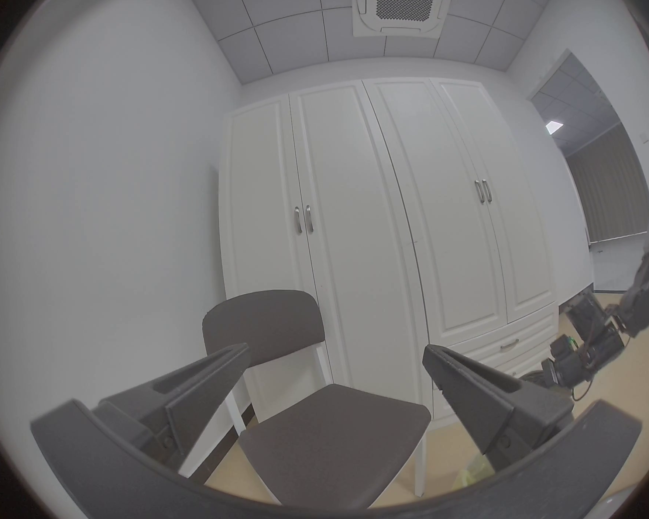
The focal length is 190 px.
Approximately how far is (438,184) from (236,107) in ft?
6.19

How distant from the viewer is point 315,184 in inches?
29.63

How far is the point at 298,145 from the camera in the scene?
2.546ft

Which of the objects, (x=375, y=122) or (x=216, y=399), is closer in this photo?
(x=216, y=399)

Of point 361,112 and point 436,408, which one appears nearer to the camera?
point 436,408

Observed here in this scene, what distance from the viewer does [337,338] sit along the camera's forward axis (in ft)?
2.31

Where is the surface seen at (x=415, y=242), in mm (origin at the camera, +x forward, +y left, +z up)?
(688, -351, 66)

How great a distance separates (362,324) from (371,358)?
0.14 m

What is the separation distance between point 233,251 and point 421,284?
2.545ft

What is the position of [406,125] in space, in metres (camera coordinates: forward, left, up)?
(0.720, -0.371, 0.616)

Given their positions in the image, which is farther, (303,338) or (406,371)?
(406,371)

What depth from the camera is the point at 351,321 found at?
0.70m

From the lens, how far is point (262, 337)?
0.52 m

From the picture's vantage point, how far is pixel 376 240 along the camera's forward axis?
70.8 centimetres

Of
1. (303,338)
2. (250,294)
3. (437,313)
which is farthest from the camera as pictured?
(437,313)

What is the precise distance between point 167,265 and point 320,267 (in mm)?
669

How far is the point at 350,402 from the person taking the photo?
476mm

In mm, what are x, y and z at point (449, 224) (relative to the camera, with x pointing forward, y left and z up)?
(674, -501, 141)

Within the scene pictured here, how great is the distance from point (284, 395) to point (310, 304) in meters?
0.45

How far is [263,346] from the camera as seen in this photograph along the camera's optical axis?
50.7 cm

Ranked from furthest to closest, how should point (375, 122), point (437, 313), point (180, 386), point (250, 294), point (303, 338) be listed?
point (375, 122) → point (437, 313) → point (303, 338) → point (250, 294) → point (180, 386)

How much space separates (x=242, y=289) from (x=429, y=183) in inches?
35.13

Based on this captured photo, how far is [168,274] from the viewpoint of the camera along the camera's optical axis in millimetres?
701
